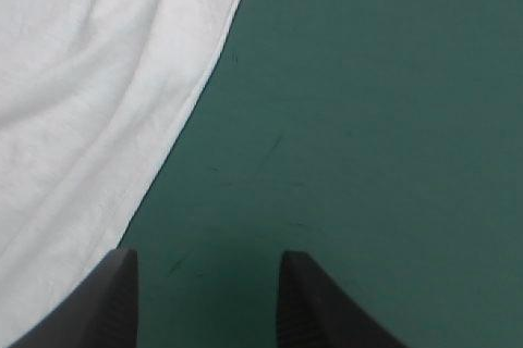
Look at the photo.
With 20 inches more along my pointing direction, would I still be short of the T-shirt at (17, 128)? No
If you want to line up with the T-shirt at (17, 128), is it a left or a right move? left
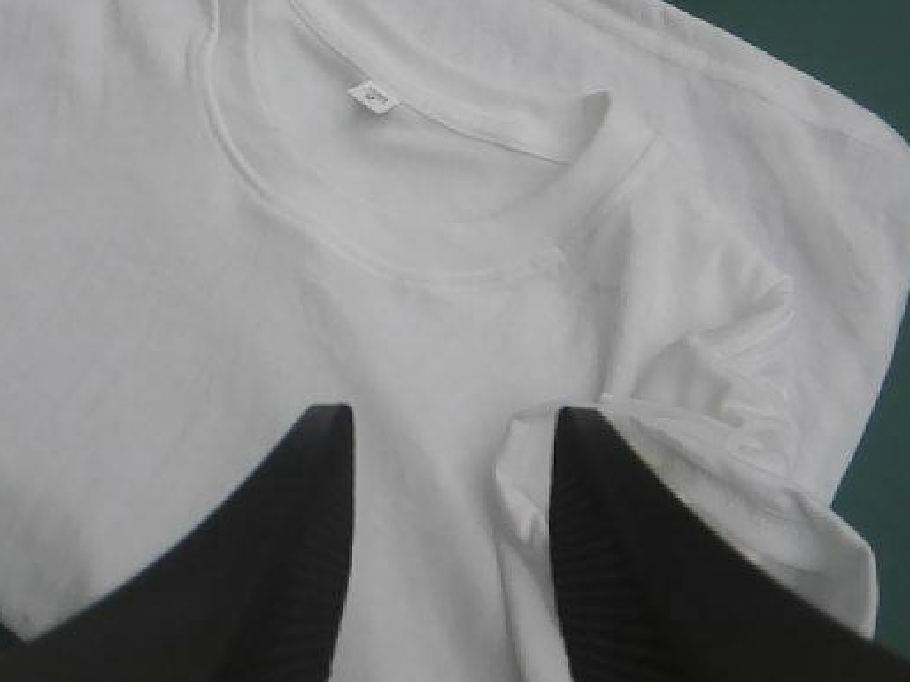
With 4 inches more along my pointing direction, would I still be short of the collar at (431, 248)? Yes
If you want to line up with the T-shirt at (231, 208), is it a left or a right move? left
